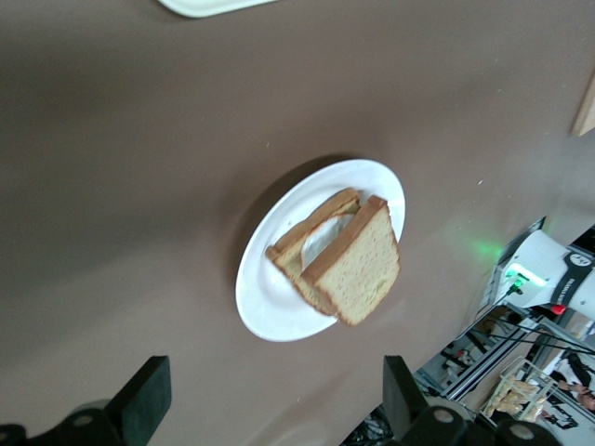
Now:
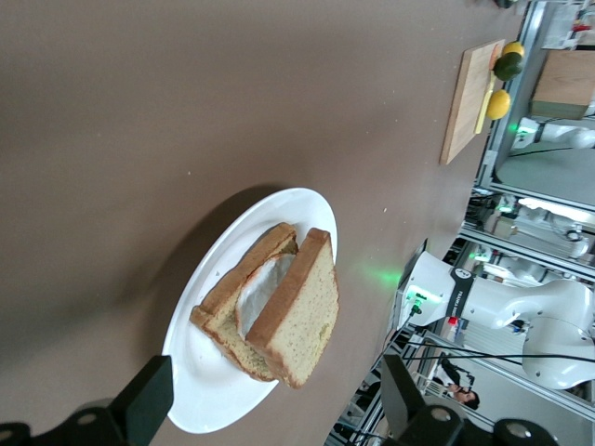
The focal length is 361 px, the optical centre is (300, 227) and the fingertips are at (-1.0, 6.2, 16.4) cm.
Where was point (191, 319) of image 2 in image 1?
[266, 255]
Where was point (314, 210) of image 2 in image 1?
[380, 179]
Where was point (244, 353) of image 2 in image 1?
[307, 289]
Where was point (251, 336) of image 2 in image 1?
[305, 274]
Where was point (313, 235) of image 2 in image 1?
[372, 201]
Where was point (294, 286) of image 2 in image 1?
[345, 241]
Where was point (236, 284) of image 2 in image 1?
[302, 233]
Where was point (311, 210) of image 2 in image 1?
[377, 179]
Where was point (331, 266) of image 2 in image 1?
[389, 229]
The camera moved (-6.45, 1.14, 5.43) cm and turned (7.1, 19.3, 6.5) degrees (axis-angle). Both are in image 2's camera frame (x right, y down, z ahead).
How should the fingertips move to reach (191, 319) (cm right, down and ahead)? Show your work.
In image 1: (266, 255)
Lens distortion: small
With the camera's turn undone = (266, 255) rotated by (-7.1, -19.3, -6.5) degrees = (139, 318)
Disparity in x = 139 − 191 = -52 px
Pixels from centre = 139 − 300 = -161 px
Depth = (focal length × move right − pixels from centre × move ahead) ÷ disparity = (361 × (-6.45) − (-161) × 5.43) ÷ (-52) = (-2328.45 − (-874.23)) ÷ (-52) = -1454.22 ÷ (-52) = 28.0 cm
Right of the camera = (x − centre x) × depth ÷ focal length = (191 − 300) × 28.0 ÷ 361 = -8.5 cm
Down from the camera = (y − centre y) × depth ÷ focal length = (319 − 227) × 28.0 ÷ 361 = 7.1 cm
Offset = (right, down, depth) − fingertips = (-8.5, 7.1, 28.0) − (-1.0, 6.2, 16.4) = (-7.5, 0.9, 11.6) cm
If I closed now, would that point be between the fingertips? no
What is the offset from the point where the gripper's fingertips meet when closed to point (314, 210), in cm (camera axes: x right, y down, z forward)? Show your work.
In image 1: (380, 179)
Lens distortion: small
With the camera's turn undone = (380, 179) rotated by (-7.1, -19.3, -6.5) degrees = (254, 223)
Disparity in x = 254 − 314 = -60 px
Pixels from centre = 254 − 300 = -46 px
Depth = (focal length × move right − pixels from centre × move ahead) ÷ disparity = (361 × (-6.45) − (-46) × 5.43) ÷ (-60) = (-2328.45 − (-249.78)) ÷ (-60) = -2078.67 ÷ (-60) = 34.6 cm
Right of the camera = (x − centre x) × depth ÷ focal length = (314 − 300) × 34.6 ÷ 361 = 1.3 cm
Down from the camera = (y − centre y) × depth ÷ focal length = (210 − 227) × 34.6 ÷ 361 = -1.6 cm
Offset = (right, down, depth) − fingertips = (1.3, -1.6, 34.6) − (-1.0, 6.2, 16.4) = (2.3, -7.8, 18.2) cm
If I closed now, would that point be between the fingertips? no
